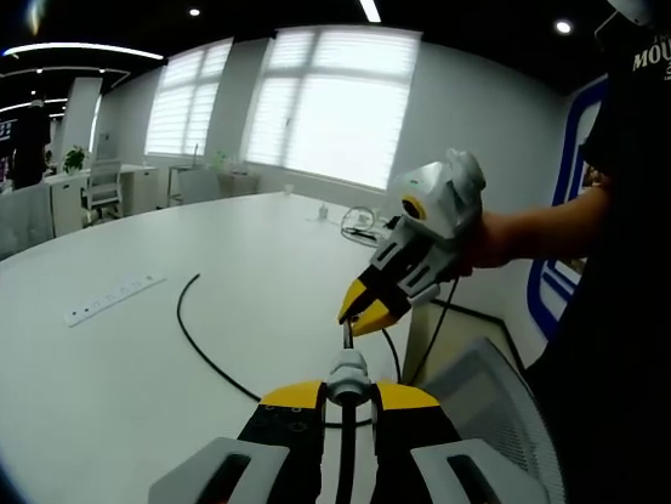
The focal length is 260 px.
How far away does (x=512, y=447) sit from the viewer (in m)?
0.156

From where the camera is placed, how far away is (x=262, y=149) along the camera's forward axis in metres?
2.644

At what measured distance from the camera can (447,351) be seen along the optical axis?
174.0 centimetres

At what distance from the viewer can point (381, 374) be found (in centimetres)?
40.6

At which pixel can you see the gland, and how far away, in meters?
(346, 369), 0.112 meters

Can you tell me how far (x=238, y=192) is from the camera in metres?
2.571

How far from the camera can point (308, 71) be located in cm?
224.8

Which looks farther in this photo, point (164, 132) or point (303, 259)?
point (164, 132)

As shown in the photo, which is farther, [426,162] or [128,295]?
[426,162]

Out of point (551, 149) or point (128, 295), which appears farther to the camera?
point (551, 149)

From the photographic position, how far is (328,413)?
309mm

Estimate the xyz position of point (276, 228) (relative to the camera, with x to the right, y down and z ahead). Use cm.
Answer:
(-26.7, -10.5, 112.6)

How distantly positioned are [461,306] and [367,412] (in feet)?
7.926

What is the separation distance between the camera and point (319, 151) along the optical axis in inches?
96.49

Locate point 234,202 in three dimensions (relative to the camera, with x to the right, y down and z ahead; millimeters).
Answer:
(-630, -315, 1496)

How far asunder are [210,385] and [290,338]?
0.187 m

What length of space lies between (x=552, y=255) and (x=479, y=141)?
2.165m

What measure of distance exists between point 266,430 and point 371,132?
250.4 centimetres
